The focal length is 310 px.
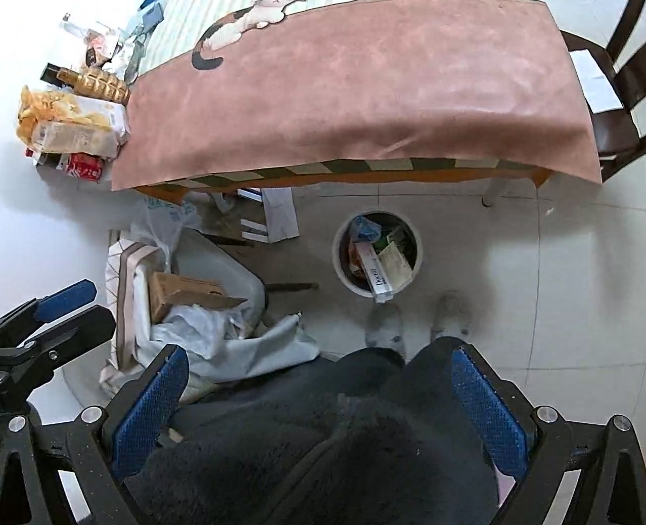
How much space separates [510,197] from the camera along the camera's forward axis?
0.958 meters

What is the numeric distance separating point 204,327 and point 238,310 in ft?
0.430

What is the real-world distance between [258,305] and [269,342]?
0.154 metres

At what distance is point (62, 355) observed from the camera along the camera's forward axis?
0.107m

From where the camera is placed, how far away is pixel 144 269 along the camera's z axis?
677 mm

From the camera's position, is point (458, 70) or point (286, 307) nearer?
point (458, 70)

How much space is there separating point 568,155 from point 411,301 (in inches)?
32.30

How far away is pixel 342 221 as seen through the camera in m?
1.192

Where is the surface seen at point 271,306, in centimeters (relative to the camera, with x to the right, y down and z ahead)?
(-21.7, 18.6, 128.8)

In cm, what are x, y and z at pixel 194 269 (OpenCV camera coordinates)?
(-37.7, 2.3, 86.7)

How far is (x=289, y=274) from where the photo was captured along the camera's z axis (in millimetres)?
1262

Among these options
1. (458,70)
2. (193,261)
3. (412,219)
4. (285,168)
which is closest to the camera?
(458,70)

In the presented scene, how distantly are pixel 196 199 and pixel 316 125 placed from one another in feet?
3.069

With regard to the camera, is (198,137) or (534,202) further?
(534,202)

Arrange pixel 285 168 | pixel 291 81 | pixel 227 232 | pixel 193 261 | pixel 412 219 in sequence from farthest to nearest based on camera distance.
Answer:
1. pixel 227 232
2. pixel 412 219
3. pixel 193 261
4. pixel 285 168
5. pixel 291 81

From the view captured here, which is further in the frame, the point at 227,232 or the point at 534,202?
the point at 227,232

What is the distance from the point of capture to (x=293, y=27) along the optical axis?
443 mm

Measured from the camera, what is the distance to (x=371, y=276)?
849 millimetres

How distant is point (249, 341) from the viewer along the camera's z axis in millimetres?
808

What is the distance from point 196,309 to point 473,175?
0.642 m

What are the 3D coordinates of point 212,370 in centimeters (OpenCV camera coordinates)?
(-28.1, 27.7, 73.0)

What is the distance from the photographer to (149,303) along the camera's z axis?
0.657m

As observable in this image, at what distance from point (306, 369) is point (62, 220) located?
36.96 inches
